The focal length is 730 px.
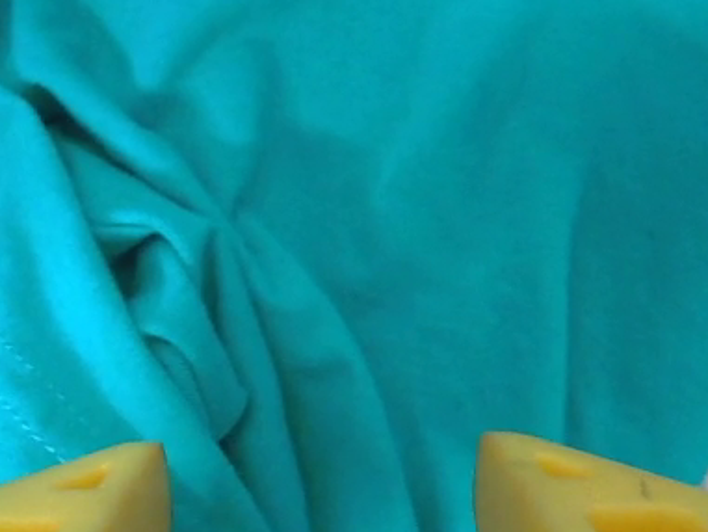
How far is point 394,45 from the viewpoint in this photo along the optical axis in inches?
5.09

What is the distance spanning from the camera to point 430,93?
12.7cm

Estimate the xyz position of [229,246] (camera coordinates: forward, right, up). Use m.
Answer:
(0.127, -0.022, 0.004)

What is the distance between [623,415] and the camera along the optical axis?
12.7 centimetres

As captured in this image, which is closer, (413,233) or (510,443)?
(510,443)

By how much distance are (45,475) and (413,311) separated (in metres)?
0.069

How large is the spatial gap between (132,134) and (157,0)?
0.093ft

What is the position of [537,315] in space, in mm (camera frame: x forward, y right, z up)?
(125, 31, -8)

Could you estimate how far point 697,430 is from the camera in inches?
4.90

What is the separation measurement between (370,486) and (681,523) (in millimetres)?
60

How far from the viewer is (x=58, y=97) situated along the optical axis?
0.126 m

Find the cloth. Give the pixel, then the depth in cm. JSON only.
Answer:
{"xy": [461, 30], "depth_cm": 12.5}

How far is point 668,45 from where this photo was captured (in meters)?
0.122

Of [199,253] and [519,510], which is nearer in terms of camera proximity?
[519,510]

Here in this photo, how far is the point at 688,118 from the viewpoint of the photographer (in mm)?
123

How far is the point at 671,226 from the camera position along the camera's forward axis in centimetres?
12.5

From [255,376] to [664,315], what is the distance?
0.227 feet
